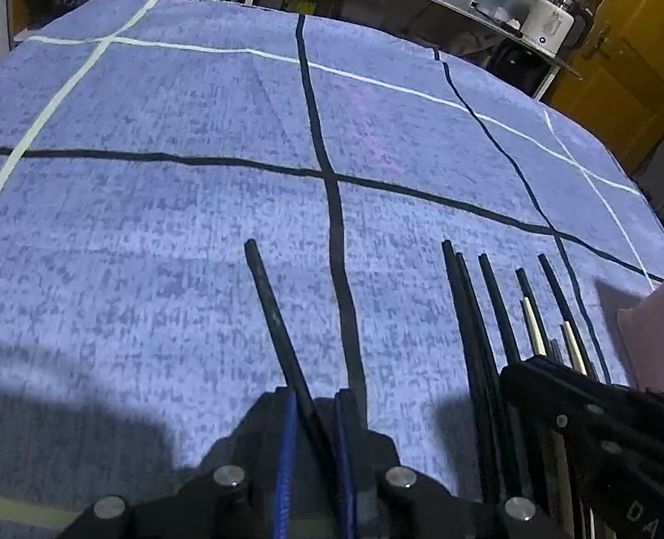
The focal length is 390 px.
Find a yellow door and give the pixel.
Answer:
(653, 12)

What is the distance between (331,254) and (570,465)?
0.487ft

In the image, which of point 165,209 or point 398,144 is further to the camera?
point 398,144

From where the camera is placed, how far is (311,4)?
3.721 ft

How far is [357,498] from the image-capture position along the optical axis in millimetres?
71

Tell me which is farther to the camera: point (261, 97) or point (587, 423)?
point (261, 97)

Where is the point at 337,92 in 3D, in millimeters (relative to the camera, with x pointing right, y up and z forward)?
(5, 130, 265)

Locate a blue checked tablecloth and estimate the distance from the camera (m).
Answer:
[127, 259], 0.132 m

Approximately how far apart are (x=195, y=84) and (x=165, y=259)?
0.143 m

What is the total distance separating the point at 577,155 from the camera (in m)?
0.408

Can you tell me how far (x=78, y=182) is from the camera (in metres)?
0.144

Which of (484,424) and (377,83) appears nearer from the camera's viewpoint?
(484,424)

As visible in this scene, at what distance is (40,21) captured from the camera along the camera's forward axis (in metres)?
0.751

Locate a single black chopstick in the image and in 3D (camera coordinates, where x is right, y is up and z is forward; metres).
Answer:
(272,311), at (-0.022, -0.015, 0.140)

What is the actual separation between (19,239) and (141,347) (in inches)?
2.88

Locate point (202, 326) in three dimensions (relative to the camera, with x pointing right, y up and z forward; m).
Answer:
(-0.044, -0.019, 0.127)

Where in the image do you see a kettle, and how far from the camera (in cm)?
[555,14], 88.7 cm

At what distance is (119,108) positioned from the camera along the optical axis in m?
0.184

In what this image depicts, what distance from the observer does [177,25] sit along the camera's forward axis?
27.8 cm

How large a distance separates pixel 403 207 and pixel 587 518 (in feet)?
0.601

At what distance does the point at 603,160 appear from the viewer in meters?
0.447
